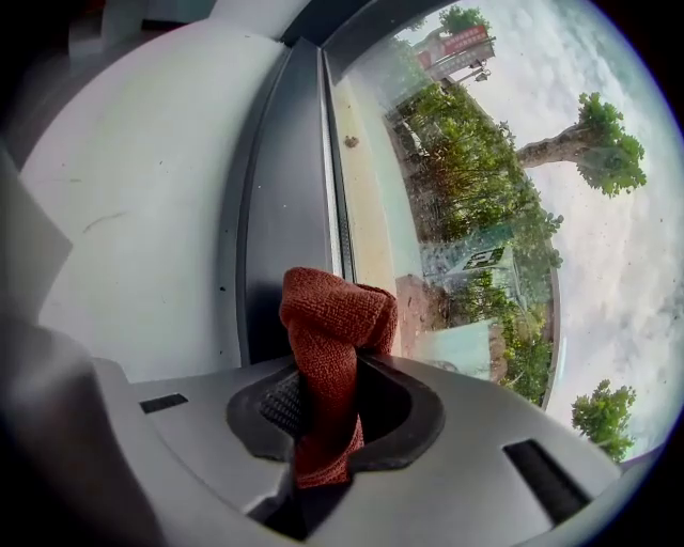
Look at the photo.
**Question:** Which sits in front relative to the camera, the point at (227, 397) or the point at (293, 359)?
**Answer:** the point at (227, 397)

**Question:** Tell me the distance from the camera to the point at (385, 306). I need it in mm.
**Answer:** 83 millimeters

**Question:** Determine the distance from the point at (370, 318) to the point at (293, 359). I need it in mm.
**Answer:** 49 millimeters

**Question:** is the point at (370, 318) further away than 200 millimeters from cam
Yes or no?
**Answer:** no

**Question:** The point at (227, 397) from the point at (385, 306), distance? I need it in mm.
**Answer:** 83 millimeters

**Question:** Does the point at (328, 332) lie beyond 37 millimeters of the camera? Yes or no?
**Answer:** yes

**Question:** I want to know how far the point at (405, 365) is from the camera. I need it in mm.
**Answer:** 71 millimeters

